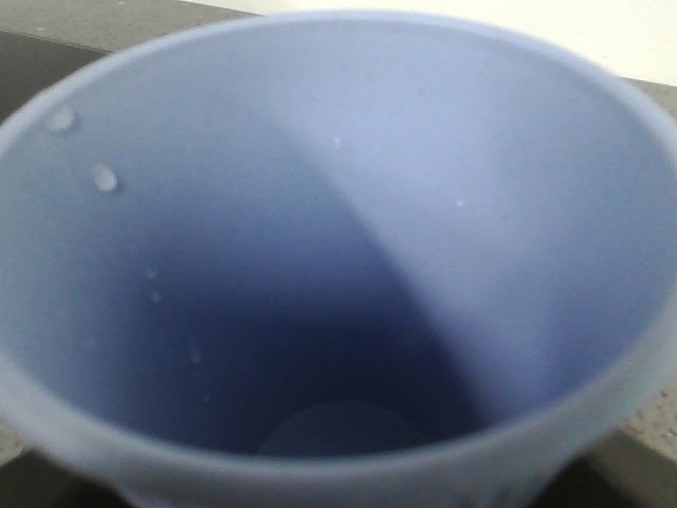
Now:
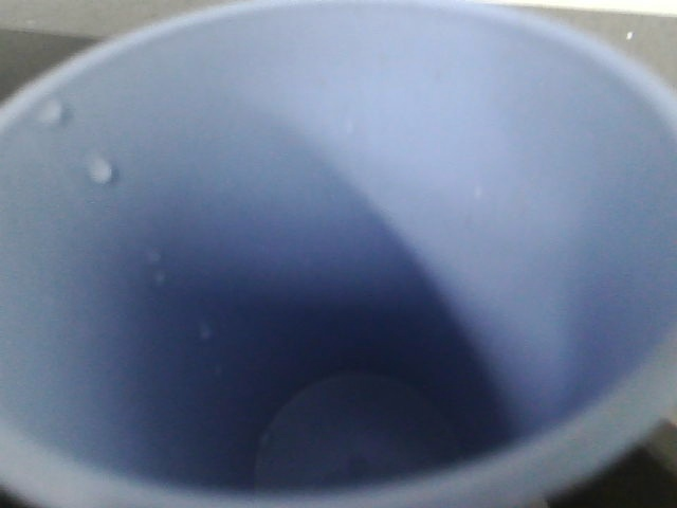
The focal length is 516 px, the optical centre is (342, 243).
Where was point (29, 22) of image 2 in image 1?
[39, 28]
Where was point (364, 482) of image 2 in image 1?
out of view
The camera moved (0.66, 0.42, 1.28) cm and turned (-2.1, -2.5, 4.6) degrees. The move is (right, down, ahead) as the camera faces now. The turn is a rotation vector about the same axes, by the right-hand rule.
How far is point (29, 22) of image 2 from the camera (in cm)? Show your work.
In image 1: (39, 28)
Lens distortion: small
Corrected for the turn = (39, 28) rotated by (2.1, 2.5, -4.6) degrees = (48, 35)
Parallax in x = 48 - 29 = 19 px
Pixels from centre = 48 - 342 = -294 px
Depth = (focal length * move right - pixels from centre * move ahead) / parallax = (516 * 0.66 - (-294) * 1.28) / 19 = (340.56 - (-376.32)) / 19 = 716.88 / 19 = 37.7 cm
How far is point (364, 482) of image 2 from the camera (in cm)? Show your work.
In image 1: out of view, so can't triangulate
Estimated depth ~ 13.9 cm
